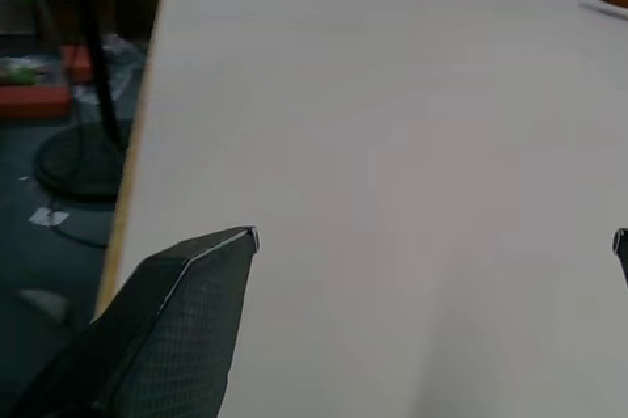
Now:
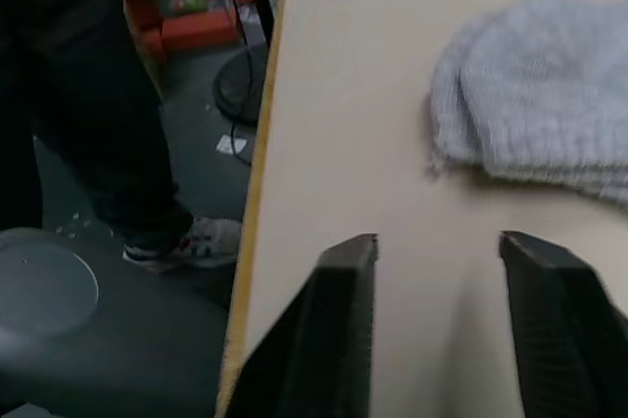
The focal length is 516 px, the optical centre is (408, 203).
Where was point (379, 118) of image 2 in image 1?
[218, 121]
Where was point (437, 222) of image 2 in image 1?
[248, 165]
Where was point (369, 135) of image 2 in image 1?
[211, 128]
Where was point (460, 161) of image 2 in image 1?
moved
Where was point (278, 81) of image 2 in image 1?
[153, 98]
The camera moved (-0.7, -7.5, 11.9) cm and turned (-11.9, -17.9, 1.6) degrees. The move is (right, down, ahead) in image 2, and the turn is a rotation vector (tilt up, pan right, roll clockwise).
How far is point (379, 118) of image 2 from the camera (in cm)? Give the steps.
In image 1: (218, 121)
Lens distortion: small
Corrected for the turn = (218, 121) rotated by (11.9, 17.9, -1.6) degrees = (379, 17)
Shift in y = 17 - 118 = -101 px
Pixels from centre = 17 - 203 = -186 px
Depth = (focal length × move down - pixels from centre × move ahead) / shift = (516 × (-7.5) - (-186) × 11.9) / (-101) = (-3870 - (-2213.4)) / (-101) = -1656.6 / (-101) = 16.4 cm
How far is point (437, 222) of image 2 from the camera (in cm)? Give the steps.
In image 1: (248, 165)
Lens distortion: small
Corrected for the turn = (248, 165) rotated by (11.9, 17.9, -1.6) degrees = (409, 60)
Shift in y = 60 - 222 = -162 px
Pixels from centre = 60 - 203 = -143 px
Depth = (focal length × move down - pixels from centre × move ahead) / shift = (516 × (-7.5) - (-143) × 11.9) / (-162) = (-3870 - (-1701.7)) / (-162) = -2168.3 / (-162) = 13.4 cm
